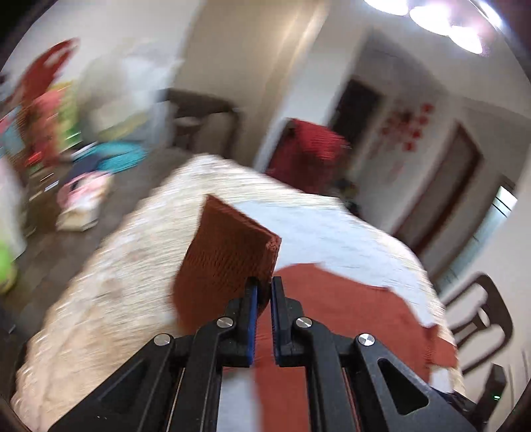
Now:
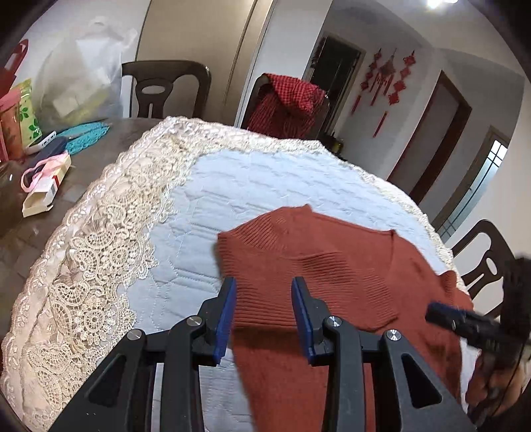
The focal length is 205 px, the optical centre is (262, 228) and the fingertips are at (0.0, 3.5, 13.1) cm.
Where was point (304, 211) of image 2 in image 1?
[314, 267]
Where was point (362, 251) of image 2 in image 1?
[360, 304]
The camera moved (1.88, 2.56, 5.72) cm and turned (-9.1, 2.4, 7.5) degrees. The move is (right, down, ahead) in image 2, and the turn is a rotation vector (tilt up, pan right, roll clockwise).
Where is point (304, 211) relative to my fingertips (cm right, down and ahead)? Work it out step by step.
Match in image 1: (314, 267)
Lens distortion: too large to triangulate
Depth by eye ≈ 28.2 cm
Right of the camera = (x - centre x) * depth / focal length = (304 - 262) * 28.2 / 205 = 5.8 cm
Down from the camera = (y - centre y) * depth / focal length = (211 - 228) * 28.2 / 205 = -2.3 cm
Offset = (right, down, depth) - fingertips = (5.8, -2.3, 28.2) - (0.0, 3.5, 13.1) = (5.8, -5.8, 15.1) cm
Between the fingers? no
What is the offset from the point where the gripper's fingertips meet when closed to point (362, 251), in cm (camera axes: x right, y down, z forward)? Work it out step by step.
Match in image 1: (360, 304)
Lens distortion: too large to triangulate
Depth by eye ≈ 27.2 cm
Right of the camera ≈ 14.6 cm
Down from the camera ≈ 3.3 cm
Offset = (right, down, depth) - fingertips = (14.6, 3.3, 27.2) - (0.0, 3.5, 13.1) = (14.6, -0.2, 14.1) cm
Between the fingers? no
